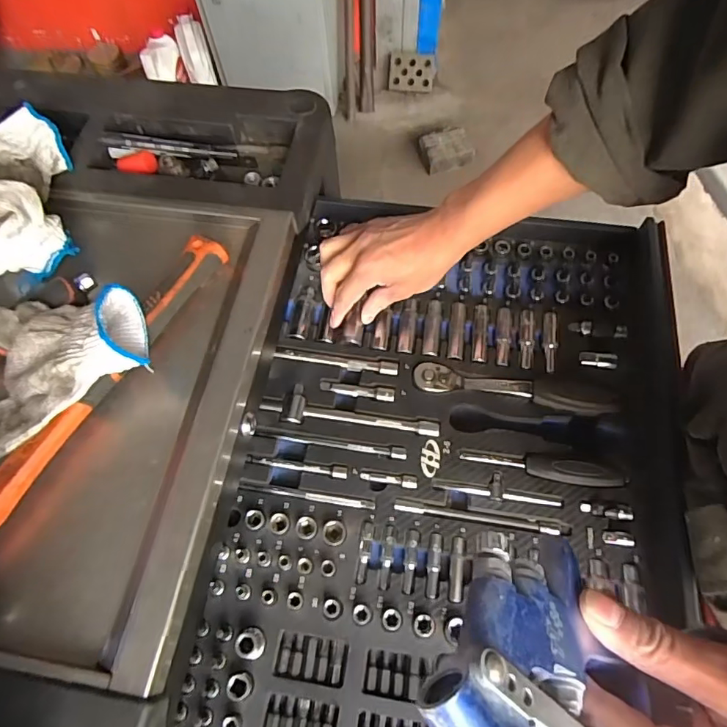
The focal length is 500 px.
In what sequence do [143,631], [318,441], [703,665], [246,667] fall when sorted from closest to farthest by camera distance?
1. [703,665]
2. [143,631]
3. [246,667]
4. [318,441]

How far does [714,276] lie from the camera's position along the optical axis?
149.9 cm

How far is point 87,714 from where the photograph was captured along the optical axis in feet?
0.942

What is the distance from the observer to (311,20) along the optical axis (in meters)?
1.645

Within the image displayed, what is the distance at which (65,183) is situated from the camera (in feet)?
1.572

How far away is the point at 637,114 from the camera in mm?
318

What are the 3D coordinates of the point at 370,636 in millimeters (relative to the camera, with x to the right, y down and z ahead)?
(6, 220, 400)

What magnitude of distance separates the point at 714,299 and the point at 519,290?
1.293 meters

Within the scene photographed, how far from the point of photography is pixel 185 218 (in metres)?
0.468

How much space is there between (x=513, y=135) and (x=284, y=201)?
61.19 inches

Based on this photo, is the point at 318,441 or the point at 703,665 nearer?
the point at 703,665

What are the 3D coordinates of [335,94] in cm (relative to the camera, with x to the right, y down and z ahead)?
(-10.2, -100.3, 186.6)

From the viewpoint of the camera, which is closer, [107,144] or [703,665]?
[703,665]

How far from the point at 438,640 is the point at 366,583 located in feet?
0.233

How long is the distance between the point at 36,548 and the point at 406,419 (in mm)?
310

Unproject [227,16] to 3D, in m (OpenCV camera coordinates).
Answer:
(-0.417, -1.068, 1.546)

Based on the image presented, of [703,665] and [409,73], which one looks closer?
[703,665]

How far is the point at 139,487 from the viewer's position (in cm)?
36.8

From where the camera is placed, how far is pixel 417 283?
0.460 m

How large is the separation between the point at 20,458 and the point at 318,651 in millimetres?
266

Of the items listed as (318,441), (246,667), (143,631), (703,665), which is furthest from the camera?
(318,441)

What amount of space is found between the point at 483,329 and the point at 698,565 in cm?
26.7

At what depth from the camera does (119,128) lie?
52.0 centimetres
